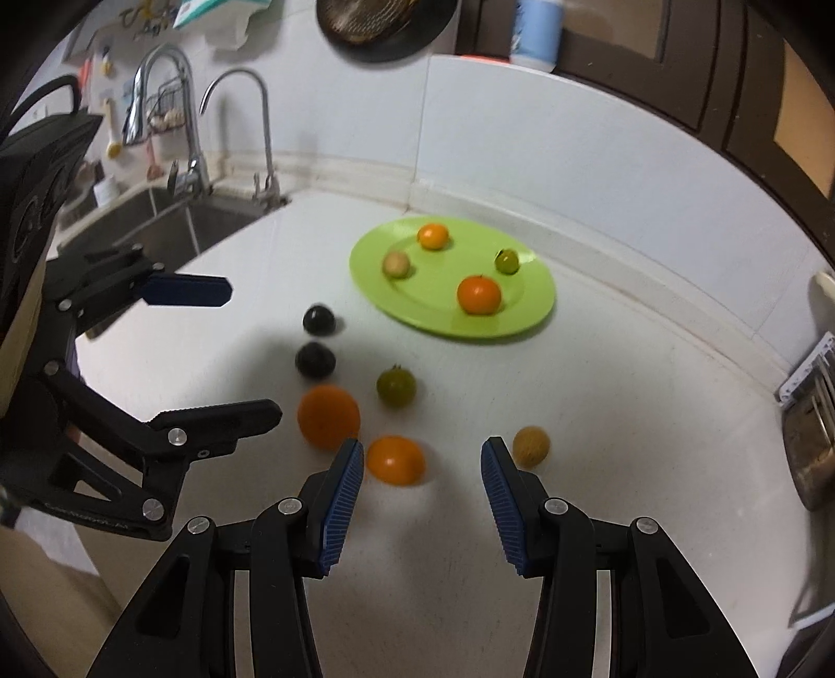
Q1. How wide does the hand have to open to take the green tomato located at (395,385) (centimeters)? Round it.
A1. 3 centimeters

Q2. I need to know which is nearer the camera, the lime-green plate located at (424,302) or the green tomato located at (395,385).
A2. the green tomato

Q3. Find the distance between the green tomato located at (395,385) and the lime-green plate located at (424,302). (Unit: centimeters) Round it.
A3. 11 centimeters

